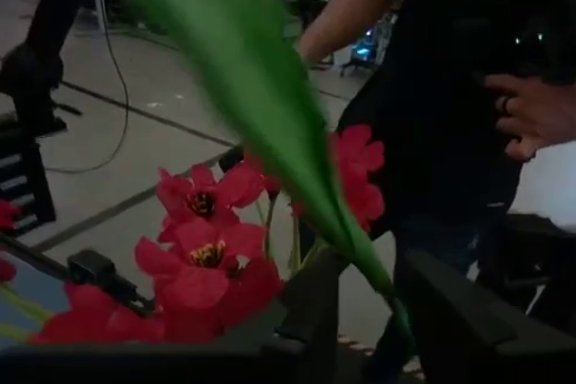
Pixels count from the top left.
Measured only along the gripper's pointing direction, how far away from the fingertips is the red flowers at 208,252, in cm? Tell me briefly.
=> Still 1.0 cm.
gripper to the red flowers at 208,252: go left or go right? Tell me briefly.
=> Left, that's it.
